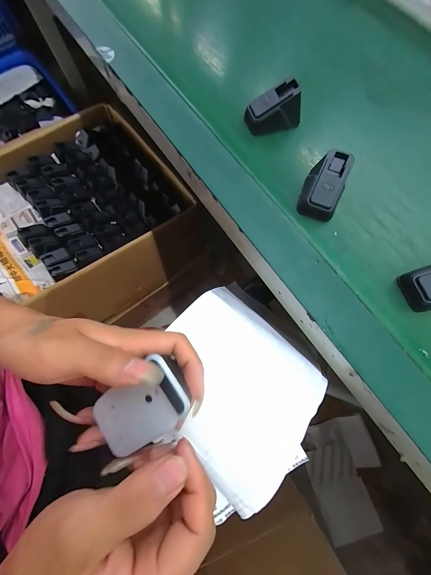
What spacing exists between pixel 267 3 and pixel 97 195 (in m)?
0.866

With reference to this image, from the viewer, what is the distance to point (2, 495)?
23.8cm

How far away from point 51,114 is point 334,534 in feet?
6.053

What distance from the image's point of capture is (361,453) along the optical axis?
82.4 centimetres

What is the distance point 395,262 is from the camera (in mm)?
250

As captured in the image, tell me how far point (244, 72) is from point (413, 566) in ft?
6.166

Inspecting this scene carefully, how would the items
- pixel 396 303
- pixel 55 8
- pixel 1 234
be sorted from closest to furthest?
pixel 396 303, pixel 55 8, pixel 1 234

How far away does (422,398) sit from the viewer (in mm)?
212

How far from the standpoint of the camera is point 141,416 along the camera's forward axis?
14.9 cm

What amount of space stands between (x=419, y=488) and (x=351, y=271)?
966mm

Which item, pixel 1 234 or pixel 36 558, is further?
pixel 1 234

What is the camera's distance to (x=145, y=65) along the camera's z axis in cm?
37.6

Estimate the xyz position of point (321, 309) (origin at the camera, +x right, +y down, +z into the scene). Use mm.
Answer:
(109, 23, 236)

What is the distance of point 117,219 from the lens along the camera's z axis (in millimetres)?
612

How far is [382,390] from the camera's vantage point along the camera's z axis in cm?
21.3

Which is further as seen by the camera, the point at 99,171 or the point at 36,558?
the point at 99,171

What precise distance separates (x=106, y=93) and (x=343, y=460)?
1685 millimetres

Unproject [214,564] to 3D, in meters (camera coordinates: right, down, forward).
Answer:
(-0.003, 0.528, 0.436)

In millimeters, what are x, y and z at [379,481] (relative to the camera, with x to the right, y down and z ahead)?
(585, 693, 813)

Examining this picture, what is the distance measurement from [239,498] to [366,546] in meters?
1.001

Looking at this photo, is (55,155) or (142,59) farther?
(55,155)

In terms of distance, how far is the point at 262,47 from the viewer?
927mm

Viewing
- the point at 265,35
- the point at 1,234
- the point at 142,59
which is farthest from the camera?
the point at 265,35
